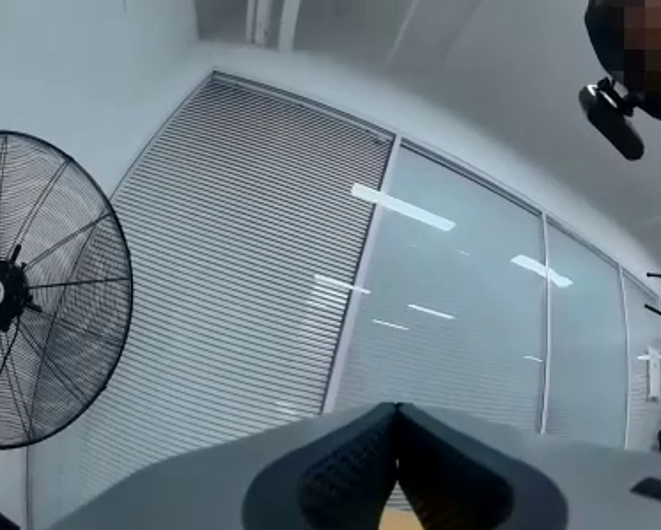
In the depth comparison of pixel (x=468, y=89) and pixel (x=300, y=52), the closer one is pixel (x=300, y=52).
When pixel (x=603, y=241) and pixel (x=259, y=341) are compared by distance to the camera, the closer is pixel (x=259, y=341).
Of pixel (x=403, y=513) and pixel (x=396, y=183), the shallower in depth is pixel (x=403, y=513).
